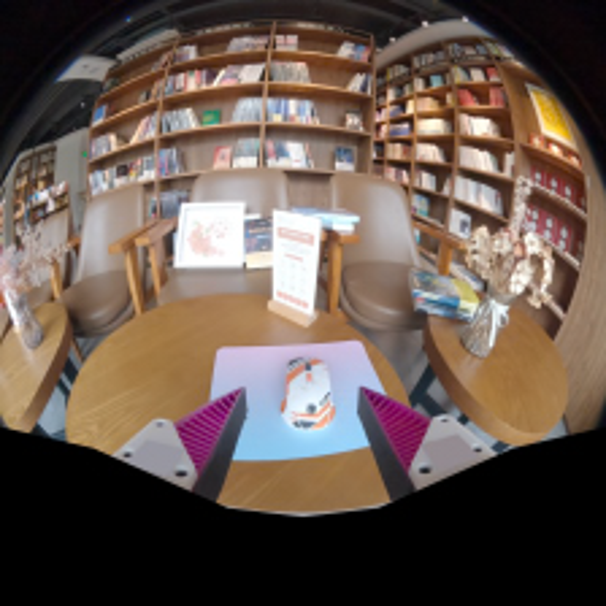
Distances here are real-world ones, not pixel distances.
**Between the point at (344,288) and the point at (163,198), how far is it? A rough figure will do.**
1.63 m.

**Could you estimate how far the point at (377,323) is from the camera? A rough figure will do.**
0.74 m.

**Report the depth value at the point at (415,369). A rough figure will do.**
1.09 m.

**So is the point at (344,288) further from the camera than 1.8 m, would you say? Answer yes or no.**
No.

**The point at (298,160) is how far from the point at (415,431)? A rough figure will do.**
1.85 m.

